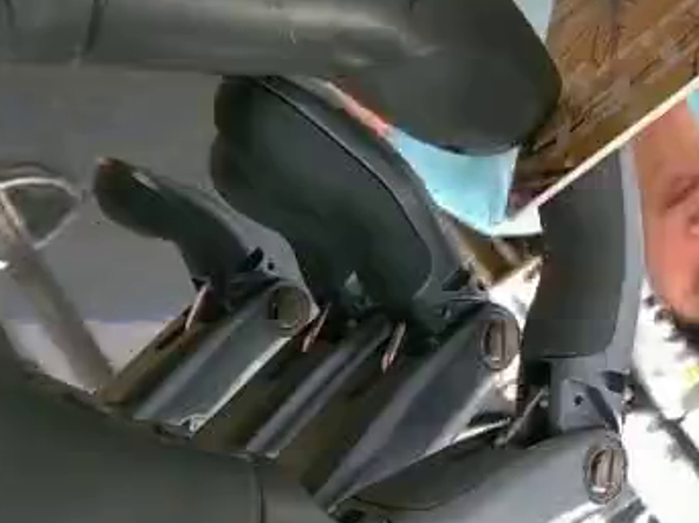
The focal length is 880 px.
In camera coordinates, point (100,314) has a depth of 10.1 feet.
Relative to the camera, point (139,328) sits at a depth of 10.9 feet.
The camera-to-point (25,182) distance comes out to 7.2 feet.
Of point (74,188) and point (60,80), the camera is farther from point (74,188).
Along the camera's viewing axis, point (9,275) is 7.2 feet out.
